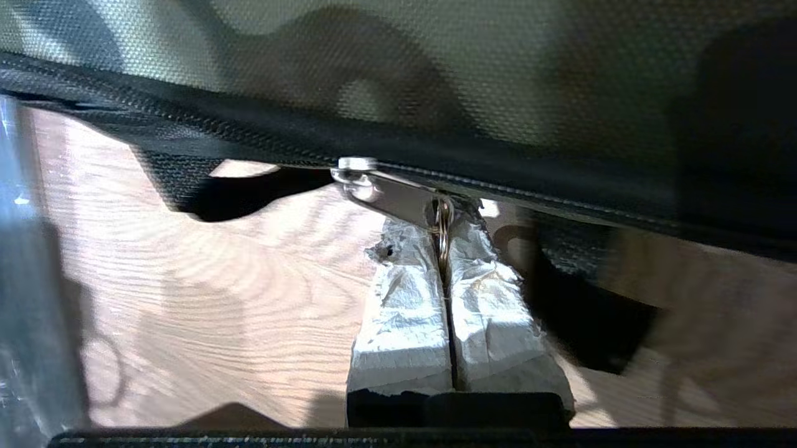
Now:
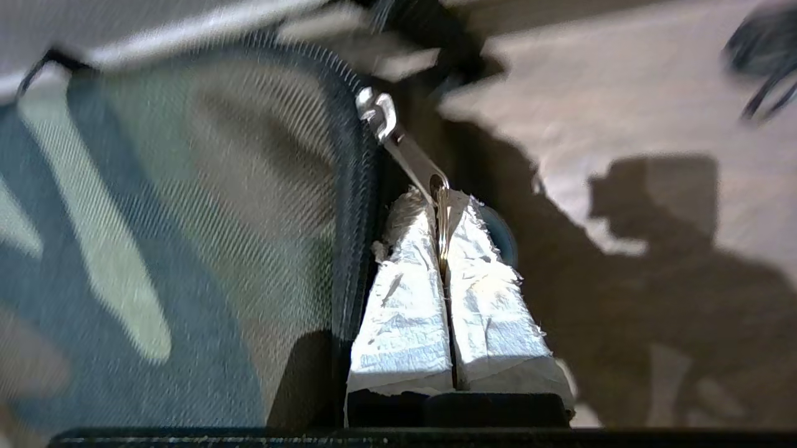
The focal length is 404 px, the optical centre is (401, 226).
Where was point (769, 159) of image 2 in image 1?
out of view
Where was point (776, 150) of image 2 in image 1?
out of view
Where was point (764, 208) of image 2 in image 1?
out of view
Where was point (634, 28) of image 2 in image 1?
out of view
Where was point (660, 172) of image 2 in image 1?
out of view
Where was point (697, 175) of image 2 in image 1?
out of view
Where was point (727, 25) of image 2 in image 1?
out of view
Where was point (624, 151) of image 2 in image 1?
out of view
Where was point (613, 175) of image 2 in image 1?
out of view
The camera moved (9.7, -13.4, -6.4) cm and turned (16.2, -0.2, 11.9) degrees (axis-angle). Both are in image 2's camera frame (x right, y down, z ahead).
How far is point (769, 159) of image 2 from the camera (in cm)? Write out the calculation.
In image 1: out of view, so can't triangulate
Estimated depth ≈ 20.6 cm
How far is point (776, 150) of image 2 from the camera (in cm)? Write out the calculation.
In image 1: out of view, so can't triangulate
Estimated depth ≈ 20.5 cm
